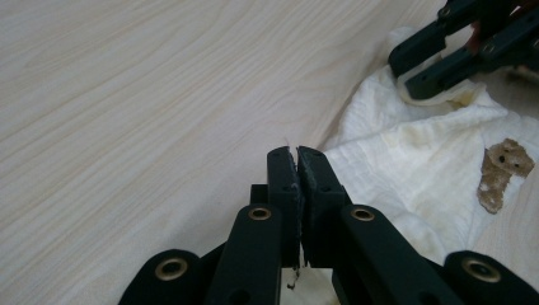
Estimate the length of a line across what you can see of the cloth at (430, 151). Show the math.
Physical size ≈ 10.7 cm
Opposite edges: (353, 95), (480, 188)
Size in pixels = √((480 − 353)² + (188 − 95)²) = 157 px
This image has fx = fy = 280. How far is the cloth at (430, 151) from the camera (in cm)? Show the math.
Distance from the camera = focal length × physical size / size in pixels = 280 × 10.7 / 157 = 19.1 cm
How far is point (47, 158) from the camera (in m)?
0.168
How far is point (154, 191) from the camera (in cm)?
16.4
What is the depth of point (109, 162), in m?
0.170
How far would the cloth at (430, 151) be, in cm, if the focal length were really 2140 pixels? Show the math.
Distance from the camera = focal length × physical size / size in pixels = 2140 × 10.7 / 157 = 145.8 cm
